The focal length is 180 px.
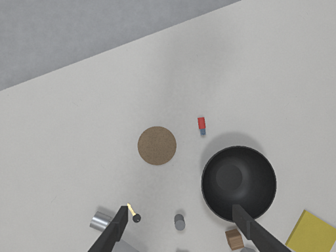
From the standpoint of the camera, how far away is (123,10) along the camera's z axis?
1397mm

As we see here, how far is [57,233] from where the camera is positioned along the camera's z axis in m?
0.417

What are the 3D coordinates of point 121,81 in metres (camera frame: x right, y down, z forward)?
(-0.112, -0.105, 0.436)

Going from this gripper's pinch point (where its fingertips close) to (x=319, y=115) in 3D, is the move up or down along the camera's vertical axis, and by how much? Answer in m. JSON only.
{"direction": "up", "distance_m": 0.094}

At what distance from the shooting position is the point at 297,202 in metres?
0.434

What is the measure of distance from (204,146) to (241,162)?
0.309 feet

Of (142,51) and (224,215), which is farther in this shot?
(142,51)

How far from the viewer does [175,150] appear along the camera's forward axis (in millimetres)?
428

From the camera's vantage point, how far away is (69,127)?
16.86 inches

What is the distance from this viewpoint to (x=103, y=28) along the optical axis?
1.388 meters

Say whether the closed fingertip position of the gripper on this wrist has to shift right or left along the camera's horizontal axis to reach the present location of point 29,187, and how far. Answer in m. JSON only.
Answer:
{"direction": "left", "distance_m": 0.328}

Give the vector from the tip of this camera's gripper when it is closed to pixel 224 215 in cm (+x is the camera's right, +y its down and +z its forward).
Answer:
(10.7, 11.5, 23.4)

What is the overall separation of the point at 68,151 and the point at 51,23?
1422 mm

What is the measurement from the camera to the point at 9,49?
1.362 meters

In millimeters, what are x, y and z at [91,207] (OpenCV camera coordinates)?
(-176, 188, 421)

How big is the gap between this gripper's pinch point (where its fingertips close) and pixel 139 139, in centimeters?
29.3

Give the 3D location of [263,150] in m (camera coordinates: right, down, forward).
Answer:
(0.228, 0.059, 0.437)

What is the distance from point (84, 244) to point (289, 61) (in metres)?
0.649

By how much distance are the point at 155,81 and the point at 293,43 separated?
35.2 centimetres

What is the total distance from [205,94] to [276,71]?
18.5 cm

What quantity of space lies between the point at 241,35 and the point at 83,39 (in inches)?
51.63

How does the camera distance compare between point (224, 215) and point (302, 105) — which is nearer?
point (224, 215)

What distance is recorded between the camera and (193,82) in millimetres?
440

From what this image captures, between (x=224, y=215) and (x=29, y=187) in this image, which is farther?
(x=29, y=187)

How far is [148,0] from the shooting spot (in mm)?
1406
